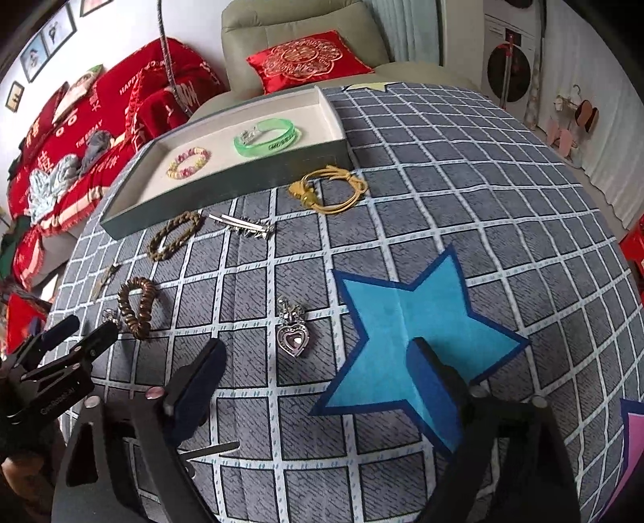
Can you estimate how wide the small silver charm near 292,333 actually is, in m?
0.016 meters

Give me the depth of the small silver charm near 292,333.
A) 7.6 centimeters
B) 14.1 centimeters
B

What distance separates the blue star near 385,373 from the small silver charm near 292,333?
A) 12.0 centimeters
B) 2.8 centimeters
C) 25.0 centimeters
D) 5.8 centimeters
D

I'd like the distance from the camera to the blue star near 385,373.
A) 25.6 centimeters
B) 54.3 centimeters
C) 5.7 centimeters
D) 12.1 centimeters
D

